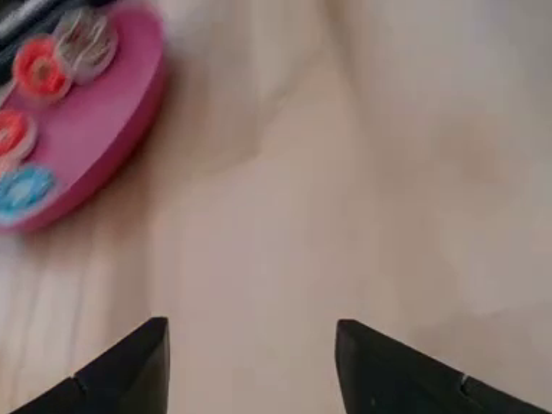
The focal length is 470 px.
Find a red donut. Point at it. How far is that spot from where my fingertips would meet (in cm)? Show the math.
Where the fingertips would meet: pixel (256, 344), depth ~ 11.0 cm
Red donut: pixel (43, 82), depth ~ 37.1 cm
Forward = object depth - fingertip depth = 37.1 - 11.0 = 26.1 cm
Right of the fingertips ~ -14.5 cm
Down from the fingertips ~ -16.3 cm
Total distance = sqrt(forward**2 + right**2 + down**2) = sqrt(26.1**2 + (-14.5)**2 + (-16.3)**2) = 34.0 cm
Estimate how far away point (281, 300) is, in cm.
18.0
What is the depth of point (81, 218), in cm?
28.6
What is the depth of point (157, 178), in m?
0.261
